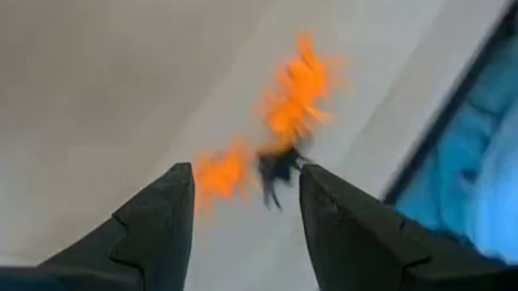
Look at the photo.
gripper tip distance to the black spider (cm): 6.5
